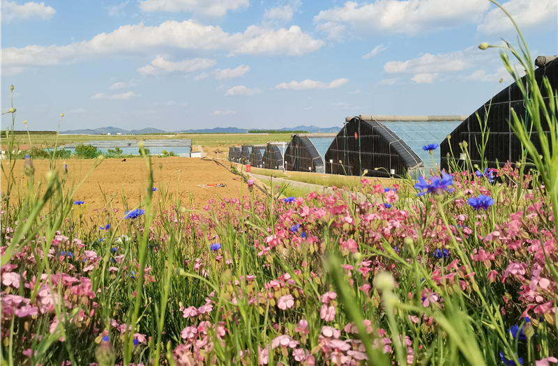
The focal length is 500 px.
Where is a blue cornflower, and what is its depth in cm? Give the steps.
Position in the image: (434, 185)
Edges: (415, 188), (453, 180)
Size in pixels = √((453 - 415)² + (188 - 180)²) = 39 px
Actual size ≈ 4.0 cm
Distance = focal length × actual size / size in pixels = 500 × 4.0 / 39 = 51.3 cm
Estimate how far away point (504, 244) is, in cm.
54.1
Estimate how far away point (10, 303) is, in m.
0.52
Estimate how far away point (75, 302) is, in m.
0.53
